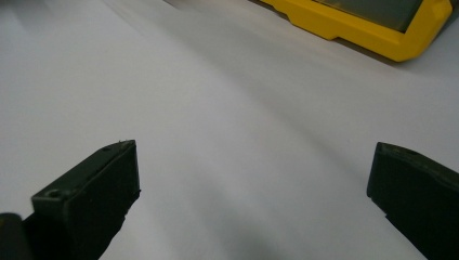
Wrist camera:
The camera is 151 mm above the table.
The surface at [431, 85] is 0 mm above the table.
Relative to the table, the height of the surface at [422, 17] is 45 mm.
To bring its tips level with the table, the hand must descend 55 mm.
